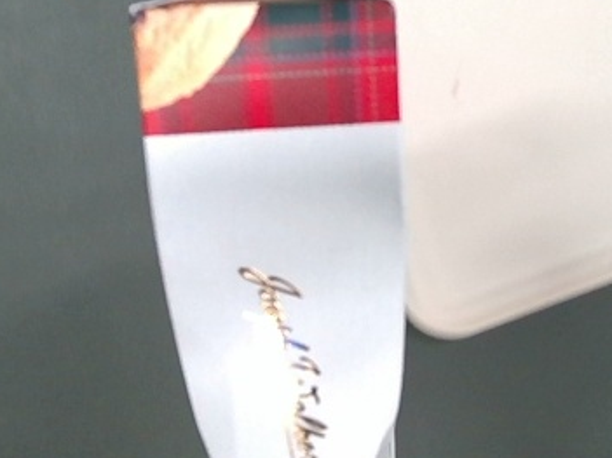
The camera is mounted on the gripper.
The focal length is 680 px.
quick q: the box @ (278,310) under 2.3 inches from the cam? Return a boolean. false
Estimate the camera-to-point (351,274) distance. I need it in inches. 4 inches
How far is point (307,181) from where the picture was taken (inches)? 4 inches
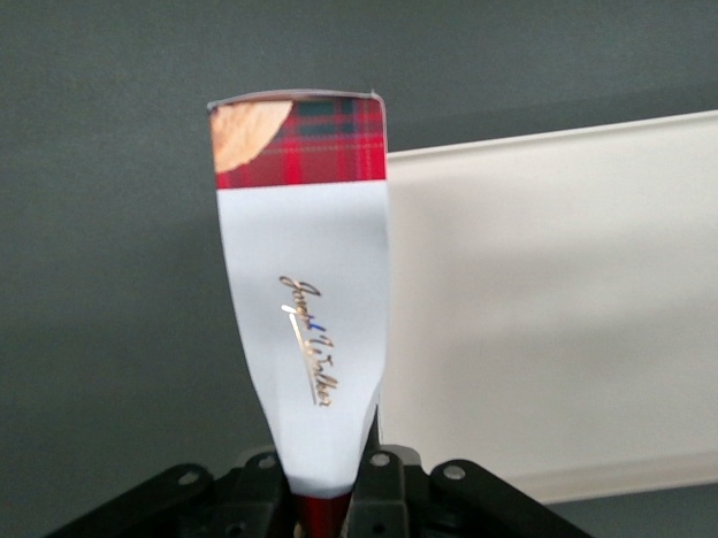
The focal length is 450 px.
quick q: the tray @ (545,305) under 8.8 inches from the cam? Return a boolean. false
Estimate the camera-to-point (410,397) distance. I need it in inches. 13 inches
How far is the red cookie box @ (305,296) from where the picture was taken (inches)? 4 inches
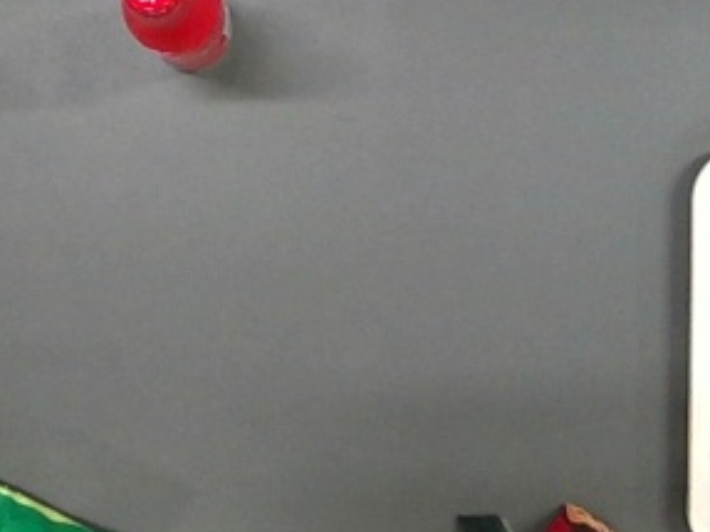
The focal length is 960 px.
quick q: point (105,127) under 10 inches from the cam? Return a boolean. false
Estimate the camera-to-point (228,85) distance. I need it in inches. 24 inches
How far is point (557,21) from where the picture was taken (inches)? 24 inches
